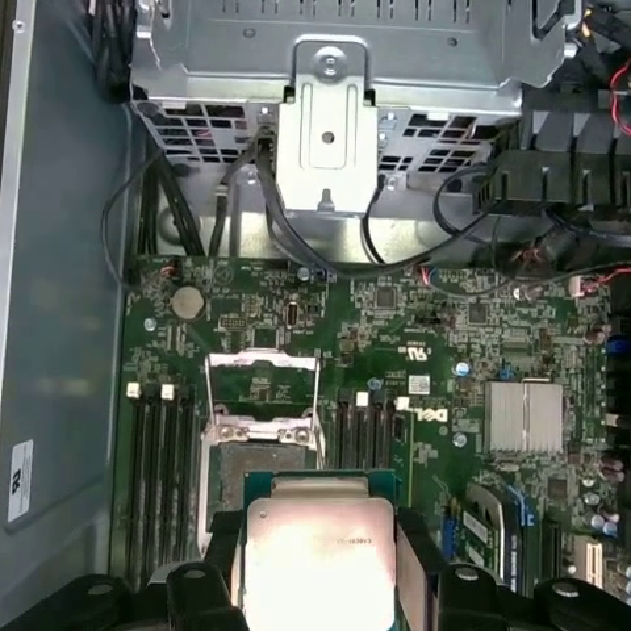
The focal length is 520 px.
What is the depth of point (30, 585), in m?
0.22
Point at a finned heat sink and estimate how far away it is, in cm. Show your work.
Position in the image: (523, 418)
Endpoints: (487, 416), (563, 416)
Size in the image = 563 - 487 = 76 px
Physical size ~ 4.6 cm
Depth = focal length * physical size / size in the image = 520 * 4.6 / 76 = 31.5 cm
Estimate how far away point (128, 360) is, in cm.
32.4
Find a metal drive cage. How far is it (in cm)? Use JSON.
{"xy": [422, 53], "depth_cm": 25.3}
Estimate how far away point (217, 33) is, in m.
0.25
